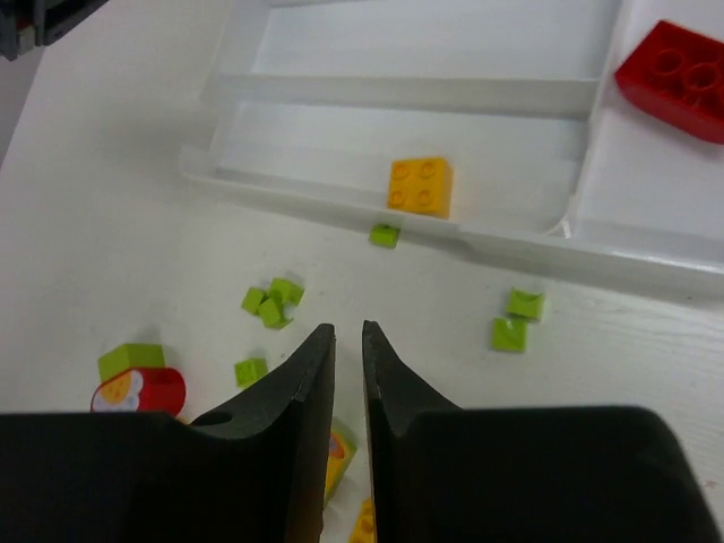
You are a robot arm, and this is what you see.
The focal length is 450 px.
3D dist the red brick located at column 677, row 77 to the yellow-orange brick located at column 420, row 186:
12.7 centimetres.
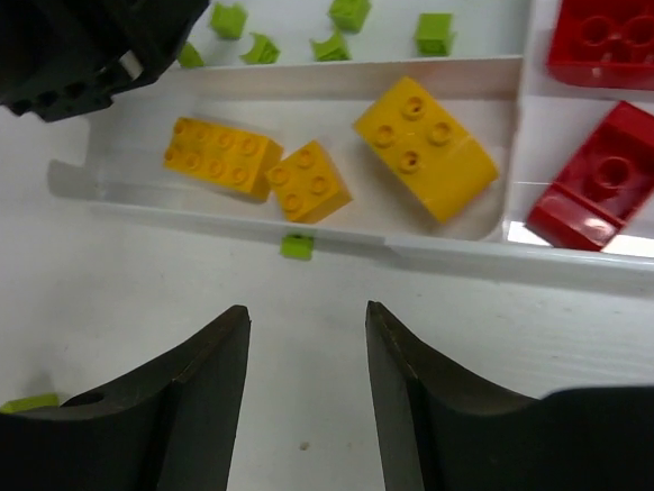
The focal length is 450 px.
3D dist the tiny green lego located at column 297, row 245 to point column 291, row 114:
7.6 centimetres.
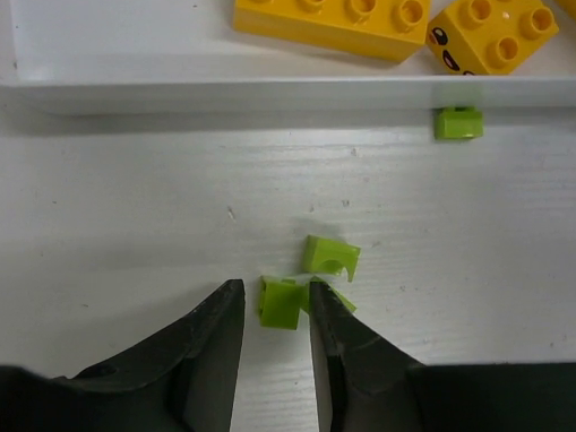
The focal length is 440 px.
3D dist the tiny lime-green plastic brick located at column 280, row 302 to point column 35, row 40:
11.9 centimetres.
